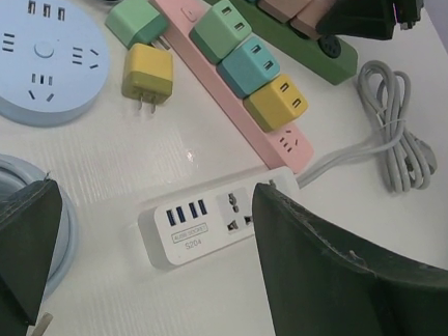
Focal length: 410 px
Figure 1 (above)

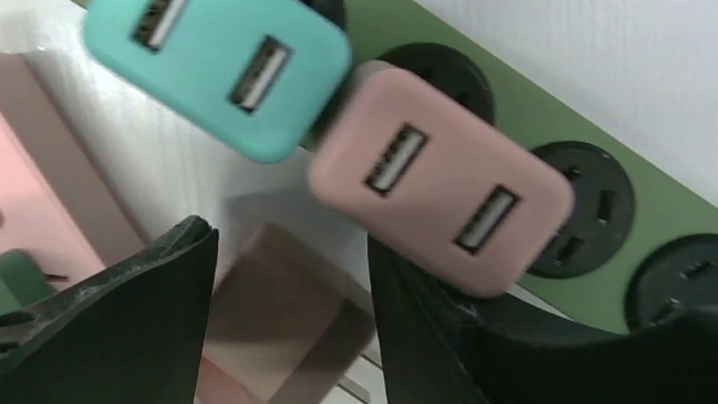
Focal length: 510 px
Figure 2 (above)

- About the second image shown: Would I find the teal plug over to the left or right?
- Left
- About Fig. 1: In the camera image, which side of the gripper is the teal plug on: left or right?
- Left
